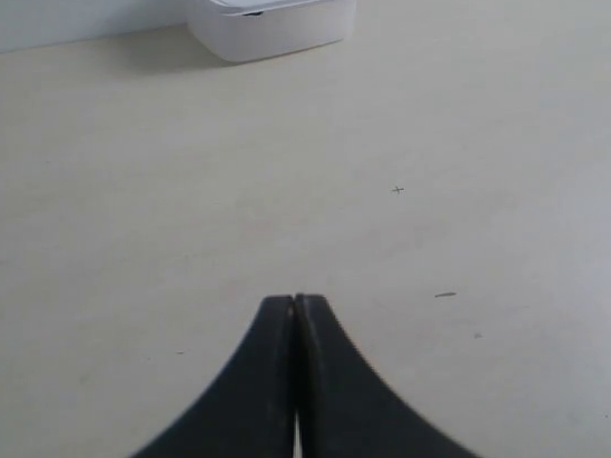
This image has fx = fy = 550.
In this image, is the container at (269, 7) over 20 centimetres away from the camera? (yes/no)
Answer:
Yes.
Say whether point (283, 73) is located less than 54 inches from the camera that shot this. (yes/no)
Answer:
Yes.
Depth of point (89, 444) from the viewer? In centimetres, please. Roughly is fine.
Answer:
Approx. 27 centimetres.
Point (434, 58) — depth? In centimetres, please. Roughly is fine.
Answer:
Approx. 61 centimetres.
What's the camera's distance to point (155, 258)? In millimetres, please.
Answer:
Approx. 360 millimetres.
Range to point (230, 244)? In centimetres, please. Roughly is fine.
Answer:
Approx. 37 centimetres.
